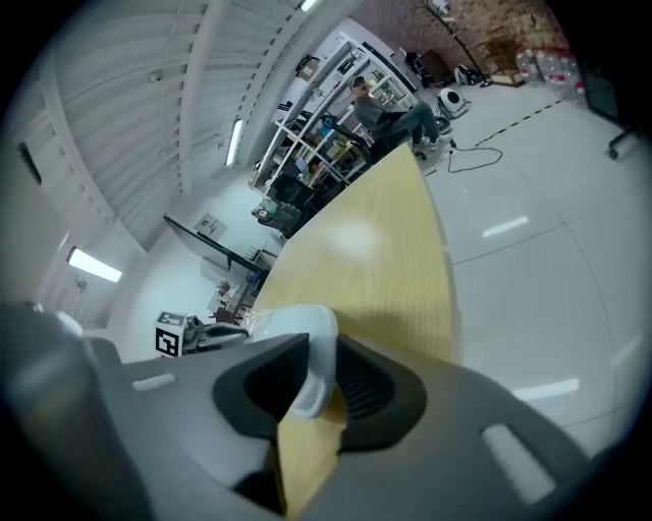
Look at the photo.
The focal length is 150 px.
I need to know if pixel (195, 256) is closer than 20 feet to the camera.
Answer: Yes
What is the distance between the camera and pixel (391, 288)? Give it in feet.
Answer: 0.4 feet
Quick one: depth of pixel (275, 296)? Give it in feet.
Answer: 1.3 feet
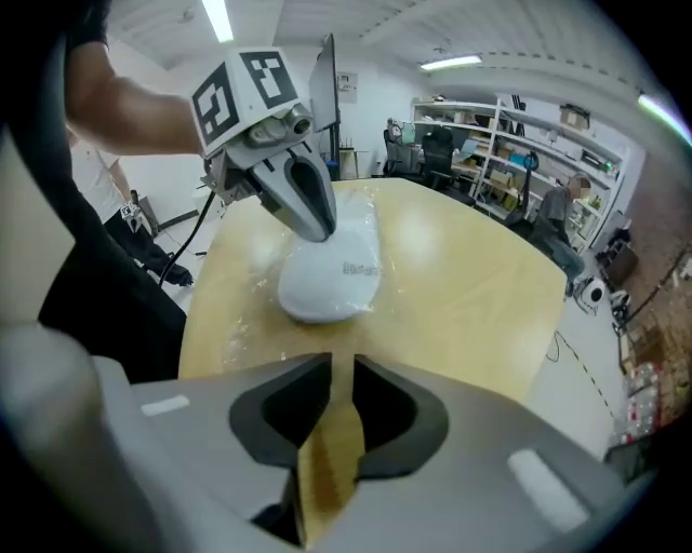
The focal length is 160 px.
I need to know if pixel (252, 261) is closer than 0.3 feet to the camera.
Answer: No
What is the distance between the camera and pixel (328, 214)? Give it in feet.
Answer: 0.6 feet
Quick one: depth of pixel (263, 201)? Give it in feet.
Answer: 0.5 feet
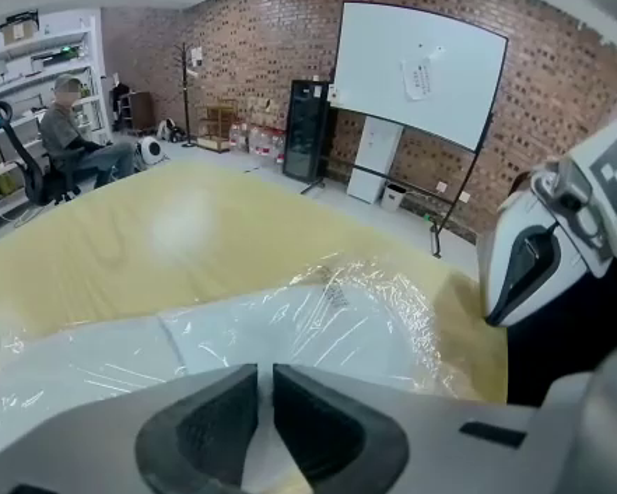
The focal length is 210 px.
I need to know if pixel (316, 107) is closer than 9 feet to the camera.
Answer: Yes
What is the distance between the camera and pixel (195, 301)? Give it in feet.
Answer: 0.5 feet
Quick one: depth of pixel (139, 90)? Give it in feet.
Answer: 11.3 feet
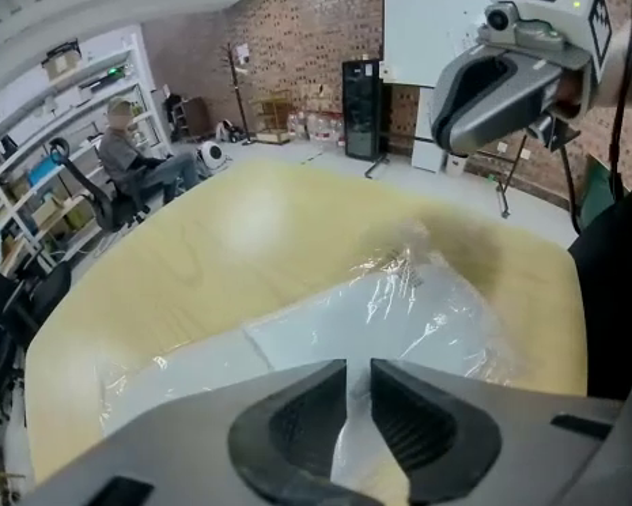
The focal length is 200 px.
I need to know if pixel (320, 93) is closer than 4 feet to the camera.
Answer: No
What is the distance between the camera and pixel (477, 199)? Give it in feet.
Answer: 4.7 feet
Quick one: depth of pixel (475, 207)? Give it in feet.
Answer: 4.5 feet
